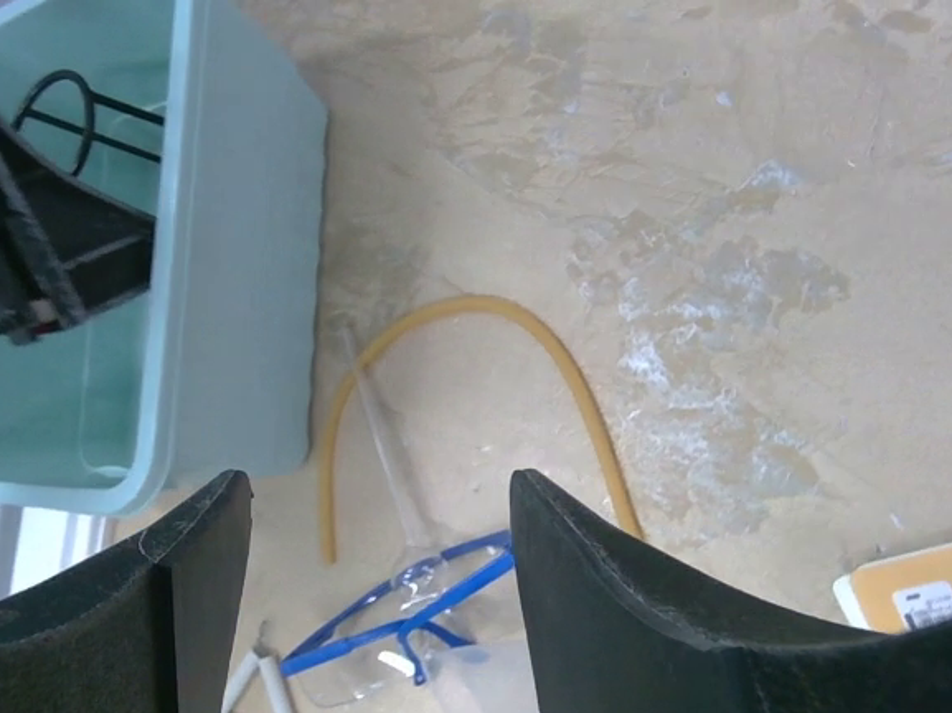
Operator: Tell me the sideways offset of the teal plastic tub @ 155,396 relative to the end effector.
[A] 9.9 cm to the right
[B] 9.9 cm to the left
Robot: [B]
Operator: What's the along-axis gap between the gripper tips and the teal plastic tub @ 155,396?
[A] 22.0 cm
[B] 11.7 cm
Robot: [B]
